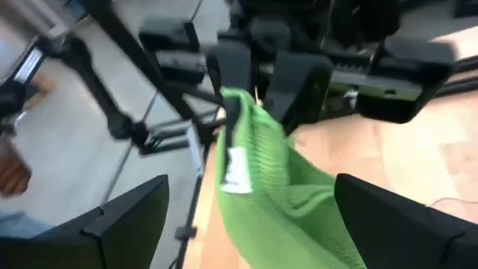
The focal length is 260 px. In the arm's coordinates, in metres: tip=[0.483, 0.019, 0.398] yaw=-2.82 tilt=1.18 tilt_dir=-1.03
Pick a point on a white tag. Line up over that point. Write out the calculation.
White tag: at (235, 185)
Going straight down, the gripper lands at: (251, 185)
Error right in the image ≈ -0.005 m
Error up in the image ≈ -0.003 m
Image right, in the arm's axes = (cos(yaw), sin(yaw)) = (cos(-2.82), sin(-2.82)) = (-0.949, -0.316)
Image up, in the arm's axes = (-sin(yaw), cos(yaw)) = (0.316, -0.949)
Move = error right * image right + error up * image up = -0.005 * (-0.949, -0.316) + (-0.003) * (0.316, -0.949) = (0.004, 0.004) m
Target = tip + move = (0.483, 0.019) + (0.004, 0.004) = (0.487, 0.023) m
Distance to move = sqrt(0.004^2 + 0.004^2) = 0.006 m
Lined up already (within 0.02 m)? 0.006 < 0.02, so yes
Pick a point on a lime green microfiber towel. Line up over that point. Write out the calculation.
Lime green microfiber towel: at (284, 186)
Going straight down, the gripper lands at: (251, 185)
Error right in the image ≈ 0.014 m
Error up in the image ≈ -0.003 m
Image right, in the arm's axes = (cos(yaw), sin(yaw)) = (cos(-2.82), sin(-2.82)) = (-0.949, -0.316)
Image up, in the arm's axes = (-sin(yaw), cos(yaw)) = (0.316, -0.949)
Move = error right * image right + error up * image up = 0.014 * (-0.949, -0.316) + (-0.003) * (0.316, -0.949) = (-0.014, -0.002) m
Target = tip + move = (0.483, 0.019) + (-0.014, -0.002) = (0.469, 0.017) m
Distance to move = sqrt((-0.014)^2 + (-0.002)^2) = 0.014 m
Lined up already (within 0.02 m)? 0.014 < 0.02, so yes
